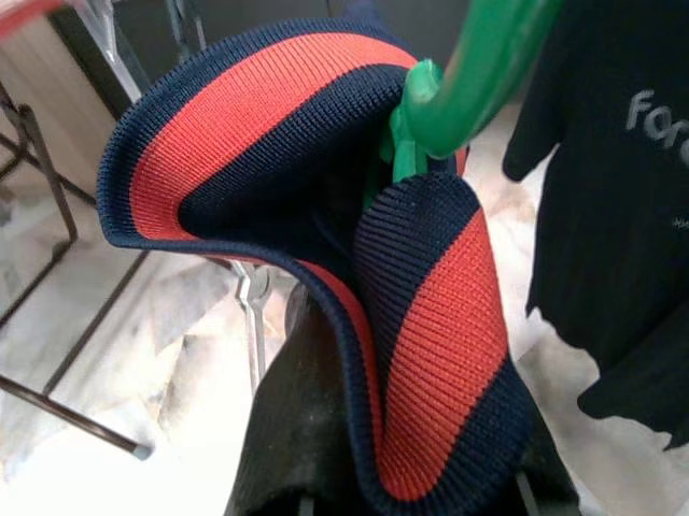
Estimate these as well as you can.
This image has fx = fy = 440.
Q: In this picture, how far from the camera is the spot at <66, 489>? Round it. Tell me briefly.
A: Looks like 32 in.
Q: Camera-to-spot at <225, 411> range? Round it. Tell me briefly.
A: Looks like 33 in.
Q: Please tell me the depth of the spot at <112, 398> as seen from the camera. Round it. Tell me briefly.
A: Close to 36 in.
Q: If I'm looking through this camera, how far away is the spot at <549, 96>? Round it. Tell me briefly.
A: 18 in or so.
